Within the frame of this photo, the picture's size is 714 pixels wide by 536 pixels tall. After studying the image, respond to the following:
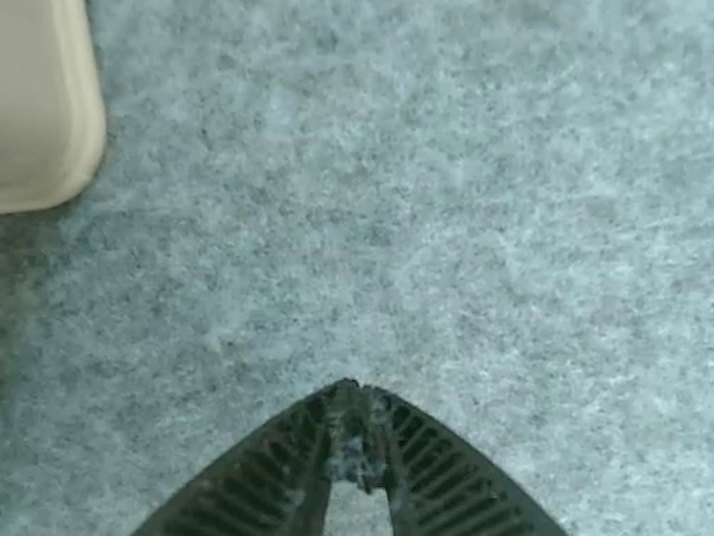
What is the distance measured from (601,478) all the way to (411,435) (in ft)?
0.181

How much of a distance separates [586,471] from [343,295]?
6.8 cm

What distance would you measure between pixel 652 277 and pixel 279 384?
0.086m

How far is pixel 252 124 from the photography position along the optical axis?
140 mm

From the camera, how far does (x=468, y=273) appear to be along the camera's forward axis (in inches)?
5.35

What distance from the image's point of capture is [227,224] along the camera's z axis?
0.143m

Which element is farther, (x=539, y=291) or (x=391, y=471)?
(x=539, y=291)

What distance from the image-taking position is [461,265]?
13.6cm

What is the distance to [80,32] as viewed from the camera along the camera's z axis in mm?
140

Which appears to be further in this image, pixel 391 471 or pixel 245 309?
pixel 245 309

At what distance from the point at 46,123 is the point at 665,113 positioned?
0.126m

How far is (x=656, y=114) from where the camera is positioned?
0.419 feet

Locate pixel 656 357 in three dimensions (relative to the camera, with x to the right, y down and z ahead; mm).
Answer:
(65, 19, 133)

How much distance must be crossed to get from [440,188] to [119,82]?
2.93 inches

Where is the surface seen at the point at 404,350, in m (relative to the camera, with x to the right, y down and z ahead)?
(0.011, 0.018, 0.140)

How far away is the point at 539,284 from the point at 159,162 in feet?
0.289

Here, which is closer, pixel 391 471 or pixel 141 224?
pixel 391 471

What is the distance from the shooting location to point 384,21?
13.4 centimetres

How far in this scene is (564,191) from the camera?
0.131m

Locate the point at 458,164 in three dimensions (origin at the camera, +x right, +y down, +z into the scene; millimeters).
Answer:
(22, -22, 134)

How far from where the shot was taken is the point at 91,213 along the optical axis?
147 millimetres
